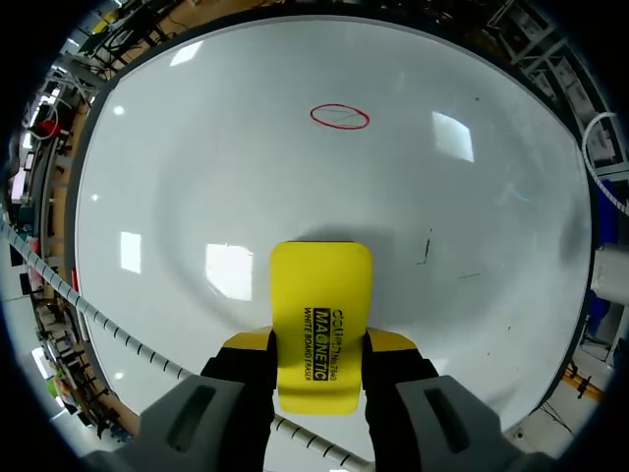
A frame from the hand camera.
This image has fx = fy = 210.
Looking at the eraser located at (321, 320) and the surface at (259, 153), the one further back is the surface at (259, 153).
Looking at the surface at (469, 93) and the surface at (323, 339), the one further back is the surface at (469, 93).
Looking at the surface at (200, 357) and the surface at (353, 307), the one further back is the surface at (200, 357).
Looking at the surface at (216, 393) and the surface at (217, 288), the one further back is the surface at (217, 288).
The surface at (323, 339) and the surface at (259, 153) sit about 12 centimetres from each other.
